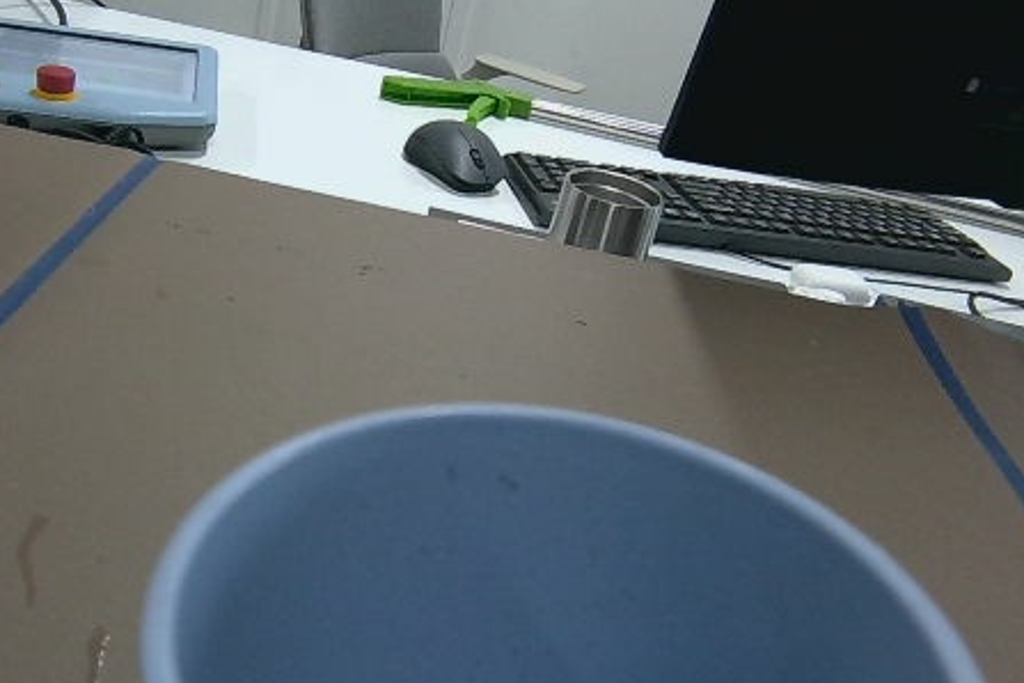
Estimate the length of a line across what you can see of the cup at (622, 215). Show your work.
Physical size ≈ 5.5 cm
Edge pixels: (560, 198), (657, 226)
Size in pixels = √((657 - 560)² + (226 - 198)²) = 101 px
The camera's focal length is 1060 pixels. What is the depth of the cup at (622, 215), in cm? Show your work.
Depth = focal length · physical size / size in pixels = 1060 · 5.5 / 101 = 57.7 cm
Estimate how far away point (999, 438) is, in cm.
45.3
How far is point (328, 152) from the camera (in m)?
0.914
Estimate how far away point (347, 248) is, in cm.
50.0
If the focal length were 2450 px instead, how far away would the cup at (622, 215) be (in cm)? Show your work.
Depth = focal length · physical size / size in pixels = 2450 · 5.5 / 101 = 133.4 cm
